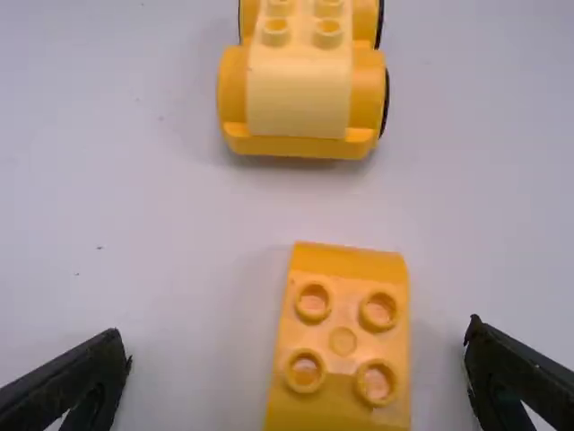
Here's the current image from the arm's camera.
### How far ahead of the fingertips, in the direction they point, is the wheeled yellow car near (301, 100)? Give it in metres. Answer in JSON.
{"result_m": 0.043}

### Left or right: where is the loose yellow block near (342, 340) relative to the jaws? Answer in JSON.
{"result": "right"}

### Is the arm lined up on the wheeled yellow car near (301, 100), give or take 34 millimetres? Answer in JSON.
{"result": false}

